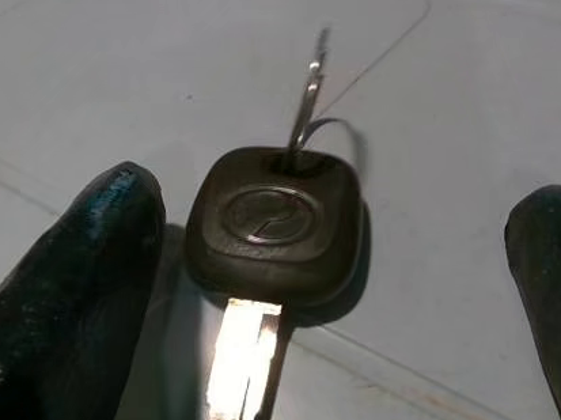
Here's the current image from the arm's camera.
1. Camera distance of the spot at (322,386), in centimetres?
9.1 cm, roughly.
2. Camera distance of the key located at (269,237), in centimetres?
9.6 cm, roughly.
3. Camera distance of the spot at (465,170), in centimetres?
11.5 cm, roughly.
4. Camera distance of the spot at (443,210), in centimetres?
10.9 cm, roughly.
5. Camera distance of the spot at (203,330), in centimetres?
9.8 cm, roughly.
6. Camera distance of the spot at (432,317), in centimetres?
9.7 cm, roughly.
